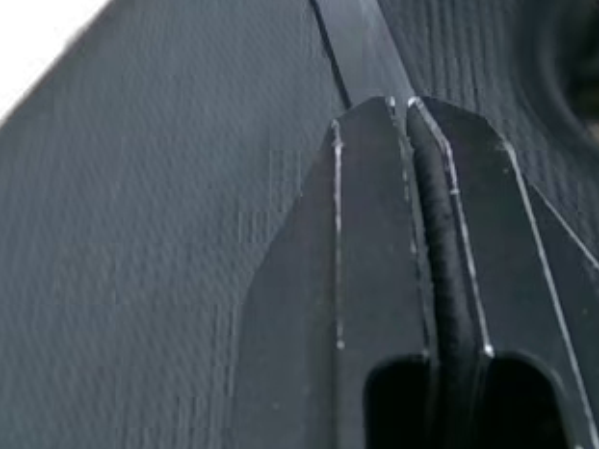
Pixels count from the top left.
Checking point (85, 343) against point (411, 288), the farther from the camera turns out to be point (85, 343).
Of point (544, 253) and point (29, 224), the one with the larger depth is point (29, 224).
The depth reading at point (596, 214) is 0.100 m.
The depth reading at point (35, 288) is 0.112 m.
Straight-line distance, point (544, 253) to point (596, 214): 0.042 m.
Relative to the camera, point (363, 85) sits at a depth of 0.107 m.
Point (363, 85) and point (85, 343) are 0.052 m apart.
